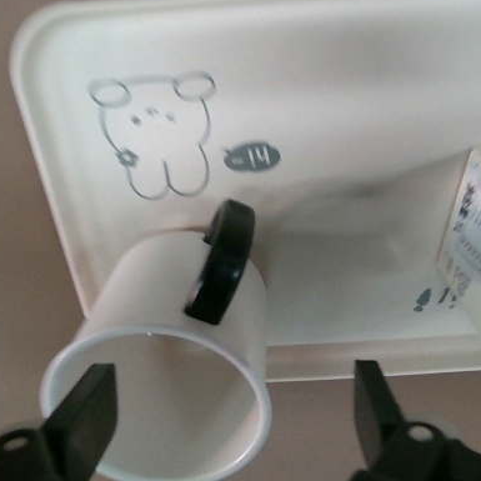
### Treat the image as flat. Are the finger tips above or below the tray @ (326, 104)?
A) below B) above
A)

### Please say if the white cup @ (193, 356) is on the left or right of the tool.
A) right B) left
B)

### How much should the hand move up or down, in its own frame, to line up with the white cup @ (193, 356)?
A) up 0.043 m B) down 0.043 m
B)

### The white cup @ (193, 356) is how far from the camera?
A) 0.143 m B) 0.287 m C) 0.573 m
B)

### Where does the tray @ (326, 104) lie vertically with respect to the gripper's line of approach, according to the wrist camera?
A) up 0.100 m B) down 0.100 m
A)

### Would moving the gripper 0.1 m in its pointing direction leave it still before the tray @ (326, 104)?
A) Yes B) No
B)

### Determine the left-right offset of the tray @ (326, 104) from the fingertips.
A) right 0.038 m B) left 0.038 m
A)

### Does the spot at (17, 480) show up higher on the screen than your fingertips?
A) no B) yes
A)

